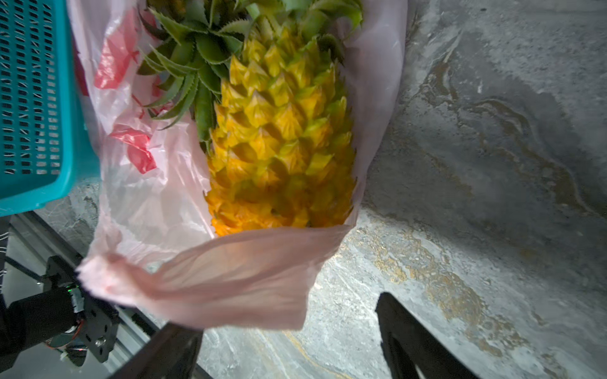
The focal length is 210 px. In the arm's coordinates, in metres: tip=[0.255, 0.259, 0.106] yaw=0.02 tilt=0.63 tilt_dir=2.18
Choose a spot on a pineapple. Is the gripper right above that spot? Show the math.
Pineapple: at (281, 153)
Going straight down, the gripper lands at: (337, 253)
Gap right in the picture: about -0.009 m
Gap up in the picture: about 0.066 m
Picture right, in the arm's axes = (cos(yaw), sin(yaw)) = (cos(0.02), sin(0.02)) = (1.000, 0.020)
Picture up, in the arm's axes = (-sin(yaw), cos(yaw)) = (-0.020, 1.000)
Move = gap right * picture right + gap up * picture up = -0.009 * (1.000, 0.020) + 0.066 * (-0.020, 1.000) = (-0.010, 0.066) m
Target = tip + move = (0.255, 0.259) + (-0.010, 0.066) = (0.245, 0.325) m
Length of the move = sqrt((-0.010)^2 + 0.066^2) = 0.067 m
Lined up (within 0.02 m)? 0.067 >= 0.02, so no
